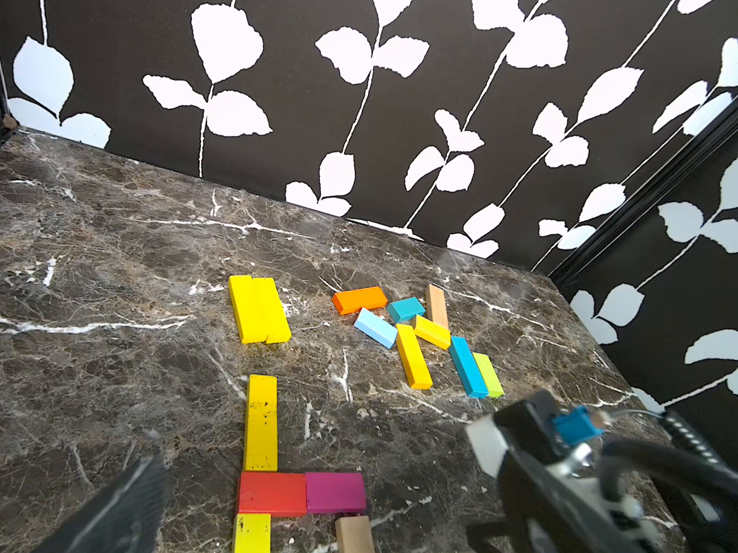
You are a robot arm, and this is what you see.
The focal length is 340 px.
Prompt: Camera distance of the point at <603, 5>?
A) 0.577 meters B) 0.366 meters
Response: A)

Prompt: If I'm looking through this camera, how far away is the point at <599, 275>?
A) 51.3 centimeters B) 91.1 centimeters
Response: B)

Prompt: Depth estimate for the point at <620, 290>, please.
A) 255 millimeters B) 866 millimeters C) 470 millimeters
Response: B)

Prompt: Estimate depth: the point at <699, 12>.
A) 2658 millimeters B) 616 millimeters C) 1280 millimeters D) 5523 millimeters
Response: B)

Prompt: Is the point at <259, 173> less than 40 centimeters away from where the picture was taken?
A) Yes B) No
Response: B)

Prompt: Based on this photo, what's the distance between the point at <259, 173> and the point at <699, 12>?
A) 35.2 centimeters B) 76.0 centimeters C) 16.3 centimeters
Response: B)

